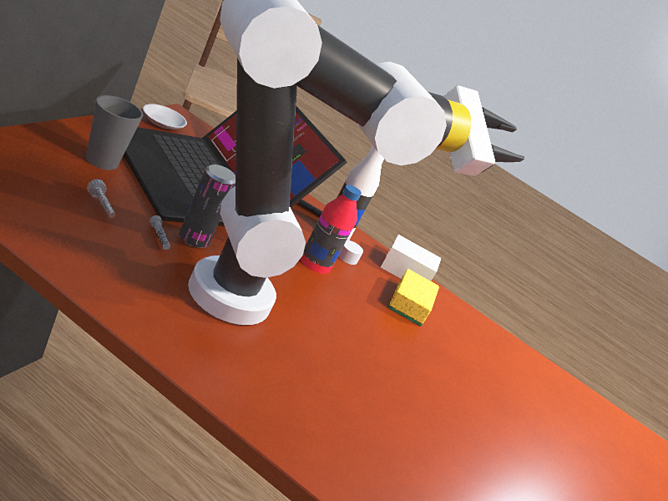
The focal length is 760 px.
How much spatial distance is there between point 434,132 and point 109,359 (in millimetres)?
1565

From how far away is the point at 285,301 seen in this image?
48.70 inches

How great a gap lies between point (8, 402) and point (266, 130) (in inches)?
53.70

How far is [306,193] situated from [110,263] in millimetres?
414

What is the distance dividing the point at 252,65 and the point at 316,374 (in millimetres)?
457

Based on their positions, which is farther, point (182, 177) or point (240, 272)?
point (182, 177)

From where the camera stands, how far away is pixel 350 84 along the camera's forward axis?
3.149 ft

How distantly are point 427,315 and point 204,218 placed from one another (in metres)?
0.429

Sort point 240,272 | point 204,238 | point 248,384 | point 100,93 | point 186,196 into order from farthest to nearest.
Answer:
point 100,93 > point 186,196 > point 204,238 > point 240,272 > point 248,384

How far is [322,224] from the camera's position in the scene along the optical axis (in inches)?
52.23

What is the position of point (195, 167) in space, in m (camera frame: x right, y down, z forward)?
(-0.264, -0.159, 1.463)

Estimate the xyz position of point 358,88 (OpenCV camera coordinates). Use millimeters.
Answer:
(31, -205, 965)

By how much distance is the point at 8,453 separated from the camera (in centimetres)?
184.9

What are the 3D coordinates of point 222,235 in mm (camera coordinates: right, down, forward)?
(-193, -27, 1324)

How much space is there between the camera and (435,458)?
107.2cm

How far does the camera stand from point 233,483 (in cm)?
208.2

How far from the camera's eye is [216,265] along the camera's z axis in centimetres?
114.2

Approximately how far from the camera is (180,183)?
1.386 meters

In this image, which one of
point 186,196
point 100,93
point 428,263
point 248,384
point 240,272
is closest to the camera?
point 248,384

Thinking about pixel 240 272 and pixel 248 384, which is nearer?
pixel 248 384

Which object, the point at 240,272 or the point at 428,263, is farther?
the point at 428,263

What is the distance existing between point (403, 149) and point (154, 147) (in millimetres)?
629

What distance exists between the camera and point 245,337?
1111 mm
